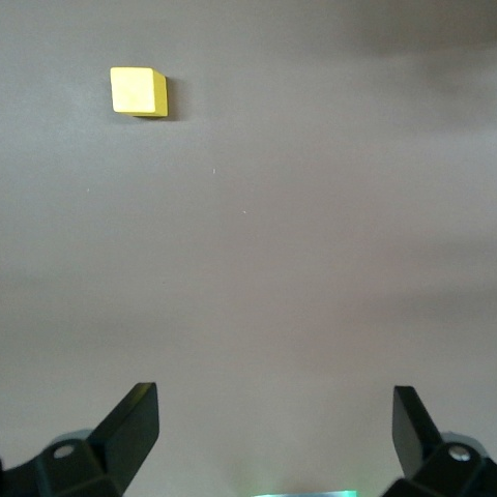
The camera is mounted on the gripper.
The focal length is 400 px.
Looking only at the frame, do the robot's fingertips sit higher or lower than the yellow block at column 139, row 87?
lower
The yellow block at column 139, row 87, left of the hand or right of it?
left
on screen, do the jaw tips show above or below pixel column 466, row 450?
above
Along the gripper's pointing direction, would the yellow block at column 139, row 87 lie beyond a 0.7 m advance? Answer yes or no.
no
